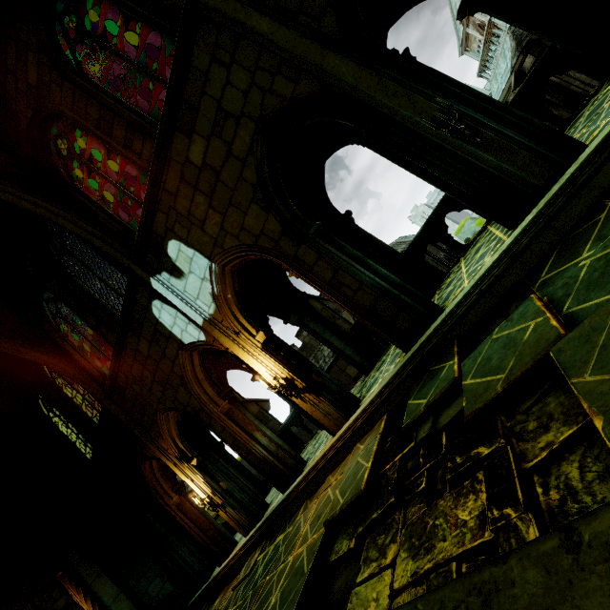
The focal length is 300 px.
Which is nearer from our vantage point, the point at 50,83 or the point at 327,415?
the point at 327,415

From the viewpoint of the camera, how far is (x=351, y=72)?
4.75m

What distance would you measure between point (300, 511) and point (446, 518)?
527cm

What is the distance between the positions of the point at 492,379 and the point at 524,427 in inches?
19.2

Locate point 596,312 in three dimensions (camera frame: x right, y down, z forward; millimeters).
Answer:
(2025, 50, 2121)

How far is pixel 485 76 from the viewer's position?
76.3 ft

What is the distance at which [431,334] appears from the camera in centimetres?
478

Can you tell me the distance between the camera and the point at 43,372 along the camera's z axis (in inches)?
522

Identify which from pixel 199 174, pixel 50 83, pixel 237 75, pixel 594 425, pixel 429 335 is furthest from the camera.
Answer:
pixel 50 83

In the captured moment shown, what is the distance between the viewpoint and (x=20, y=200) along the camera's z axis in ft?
26.9

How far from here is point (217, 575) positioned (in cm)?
995

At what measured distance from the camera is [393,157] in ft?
17.8

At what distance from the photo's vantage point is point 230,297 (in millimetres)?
7645

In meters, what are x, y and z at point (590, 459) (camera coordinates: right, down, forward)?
(1.70, 0.92, 1.82)

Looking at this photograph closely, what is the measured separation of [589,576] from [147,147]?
28.7 feet

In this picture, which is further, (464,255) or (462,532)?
(464,255)

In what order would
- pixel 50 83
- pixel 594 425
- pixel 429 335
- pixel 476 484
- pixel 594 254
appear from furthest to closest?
pixel 50 83, pixel 429 335, pixel 594 254, pixel 476 484, pixel 594 425

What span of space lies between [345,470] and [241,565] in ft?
21.7

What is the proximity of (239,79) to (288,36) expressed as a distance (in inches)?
46.5

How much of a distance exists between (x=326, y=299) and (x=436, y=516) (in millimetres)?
8617

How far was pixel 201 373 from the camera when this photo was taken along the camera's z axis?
9.19 metres

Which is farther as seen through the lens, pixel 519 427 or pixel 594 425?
pixel 519 427

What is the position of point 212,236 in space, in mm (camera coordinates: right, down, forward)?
(-2139, -1568, 7020)
